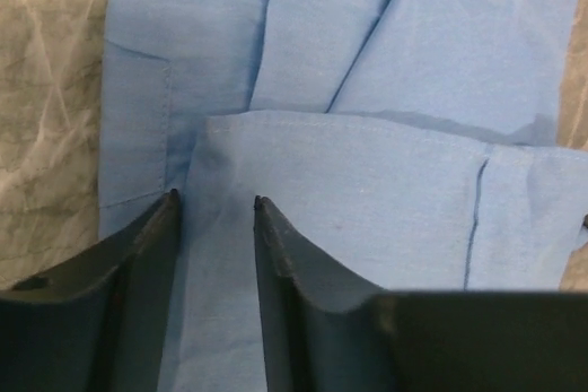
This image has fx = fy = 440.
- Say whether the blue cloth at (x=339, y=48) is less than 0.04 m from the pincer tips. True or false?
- false
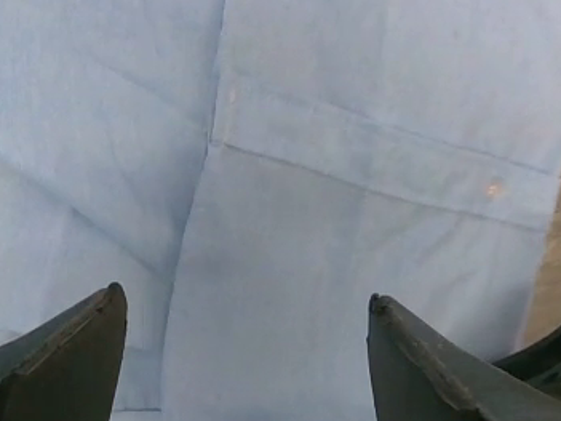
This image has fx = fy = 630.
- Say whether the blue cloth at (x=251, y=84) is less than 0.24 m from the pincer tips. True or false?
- true
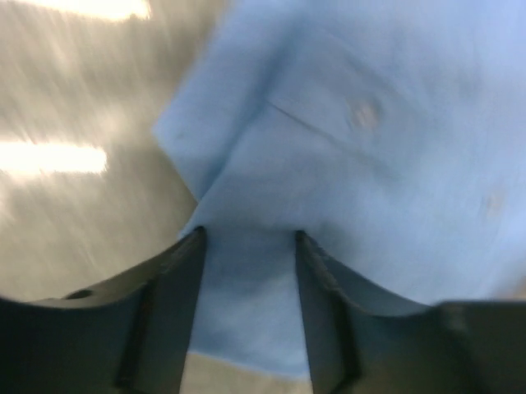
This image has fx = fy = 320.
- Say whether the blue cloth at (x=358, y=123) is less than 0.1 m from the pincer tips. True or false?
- true
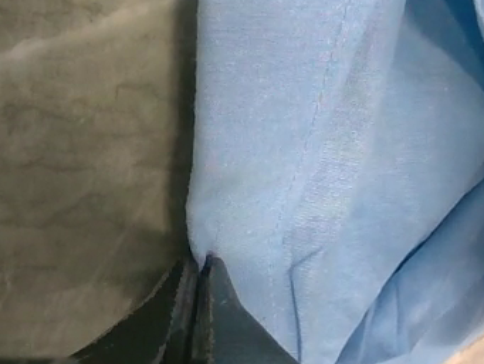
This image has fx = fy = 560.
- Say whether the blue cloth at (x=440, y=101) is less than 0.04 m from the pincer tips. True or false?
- false
